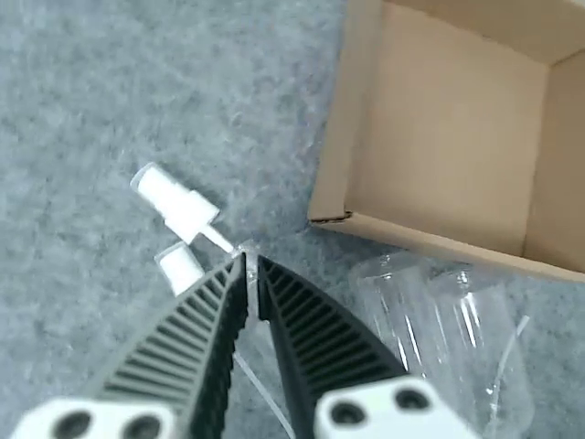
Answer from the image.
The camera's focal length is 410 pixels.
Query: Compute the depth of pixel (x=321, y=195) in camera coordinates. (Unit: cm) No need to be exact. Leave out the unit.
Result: 20
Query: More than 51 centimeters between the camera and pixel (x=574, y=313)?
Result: Nope
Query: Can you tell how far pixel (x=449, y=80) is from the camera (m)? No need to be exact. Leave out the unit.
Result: 0.25
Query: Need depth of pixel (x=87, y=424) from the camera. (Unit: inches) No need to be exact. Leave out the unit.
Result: 3
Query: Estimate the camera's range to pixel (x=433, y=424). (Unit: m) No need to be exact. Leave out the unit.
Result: 0.07
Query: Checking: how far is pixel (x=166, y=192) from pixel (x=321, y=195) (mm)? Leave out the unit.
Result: 76
